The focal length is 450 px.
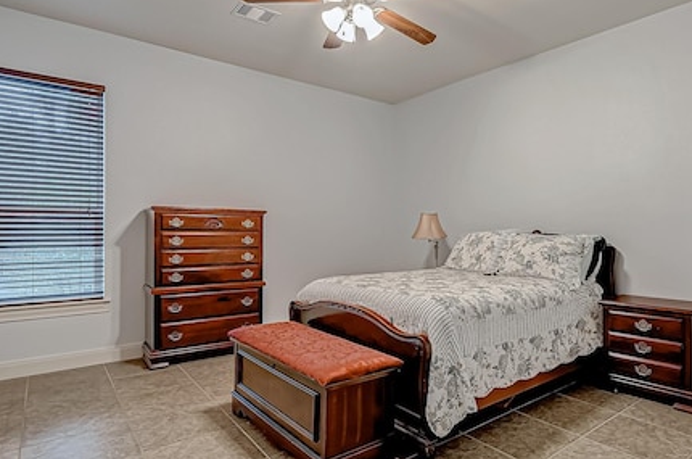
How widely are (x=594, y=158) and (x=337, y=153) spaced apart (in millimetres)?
2825

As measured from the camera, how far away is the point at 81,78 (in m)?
3.94

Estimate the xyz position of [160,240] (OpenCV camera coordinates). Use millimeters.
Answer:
(-1477, 90, 3847)

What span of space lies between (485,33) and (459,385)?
2.82 metres

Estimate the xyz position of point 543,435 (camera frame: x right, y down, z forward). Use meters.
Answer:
(1.11, 1.16, 2.41)

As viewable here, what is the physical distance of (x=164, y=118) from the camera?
4289 mm

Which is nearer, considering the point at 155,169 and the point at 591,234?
the point at 591,234

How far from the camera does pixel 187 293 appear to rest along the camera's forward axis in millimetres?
3916

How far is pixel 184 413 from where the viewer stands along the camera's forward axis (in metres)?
2.91

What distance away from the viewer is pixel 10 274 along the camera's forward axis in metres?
3.70

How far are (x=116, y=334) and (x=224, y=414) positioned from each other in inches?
67.1

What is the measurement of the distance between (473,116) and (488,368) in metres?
3.03

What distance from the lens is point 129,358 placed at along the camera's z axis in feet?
13.4

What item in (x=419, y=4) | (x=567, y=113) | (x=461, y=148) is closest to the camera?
(x=419, y=4)

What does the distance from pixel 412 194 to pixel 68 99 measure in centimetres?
349

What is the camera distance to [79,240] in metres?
3.95

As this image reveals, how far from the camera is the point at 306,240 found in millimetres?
5125

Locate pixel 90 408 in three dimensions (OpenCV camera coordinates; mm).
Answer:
(-1576, 1122, 3036)

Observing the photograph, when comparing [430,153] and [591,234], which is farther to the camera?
[430,153]

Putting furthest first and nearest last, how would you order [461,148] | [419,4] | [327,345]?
[461,148], [419,4], [327,345]

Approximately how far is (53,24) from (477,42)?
3413 millimetres

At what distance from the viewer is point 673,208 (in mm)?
3033

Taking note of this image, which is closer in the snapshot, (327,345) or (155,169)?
(327,345)
